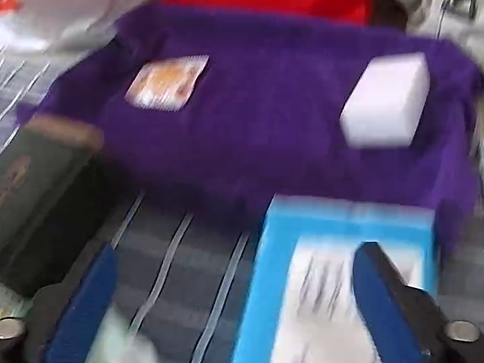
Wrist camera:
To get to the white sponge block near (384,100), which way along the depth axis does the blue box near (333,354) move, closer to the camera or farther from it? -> farther
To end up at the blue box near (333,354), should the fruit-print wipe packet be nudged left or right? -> right
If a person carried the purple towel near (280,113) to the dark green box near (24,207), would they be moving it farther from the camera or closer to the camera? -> closer
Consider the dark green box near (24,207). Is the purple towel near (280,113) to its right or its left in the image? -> right
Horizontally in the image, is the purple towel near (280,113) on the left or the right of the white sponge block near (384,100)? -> left
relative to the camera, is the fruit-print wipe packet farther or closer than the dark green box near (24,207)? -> farther
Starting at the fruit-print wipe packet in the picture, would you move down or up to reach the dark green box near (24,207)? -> down
